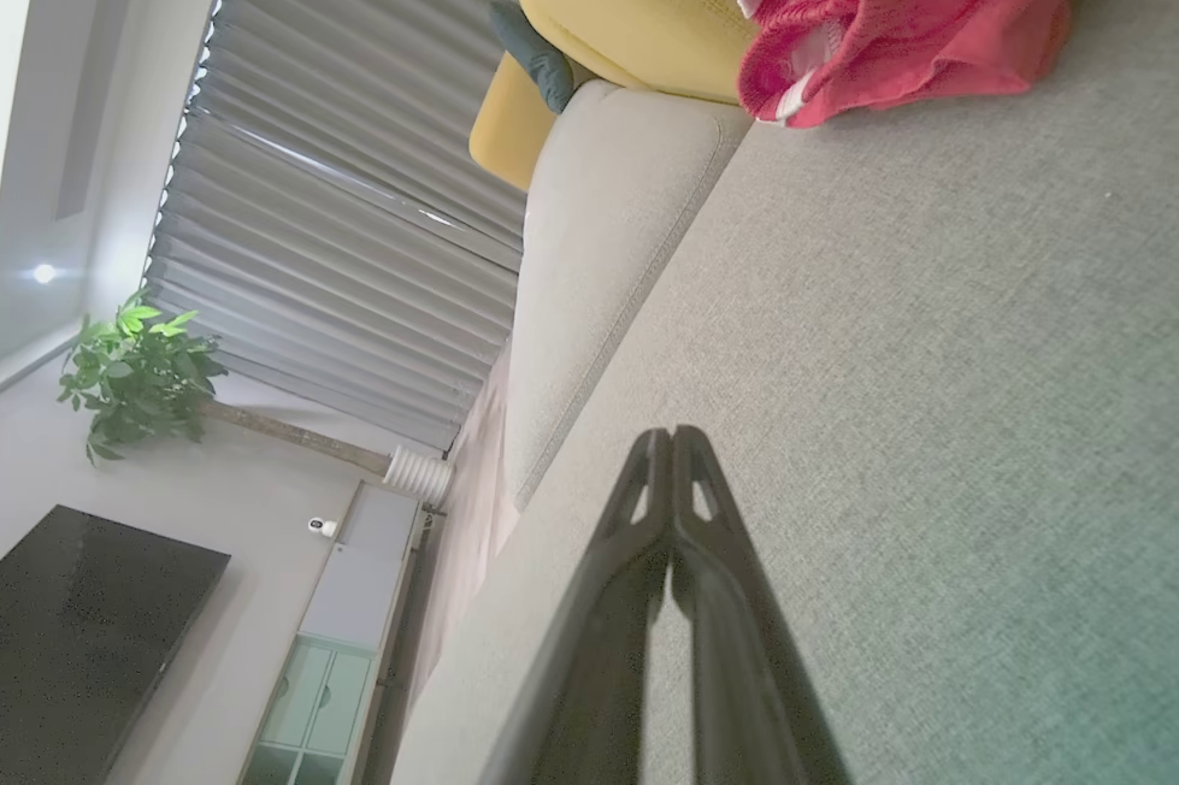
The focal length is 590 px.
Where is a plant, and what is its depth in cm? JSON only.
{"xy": [134, 370], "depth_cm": 285.2}
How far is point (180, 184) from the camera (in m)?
3.279
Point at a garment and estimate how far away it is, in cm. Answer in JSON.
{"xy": [906, 1], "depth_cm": 16.6}
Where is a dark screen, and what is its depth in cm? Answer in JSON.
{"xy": [40, 630], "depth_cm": 201.0}
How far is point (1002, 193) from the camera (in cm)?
17.0
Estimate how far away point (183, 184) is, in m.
3.281
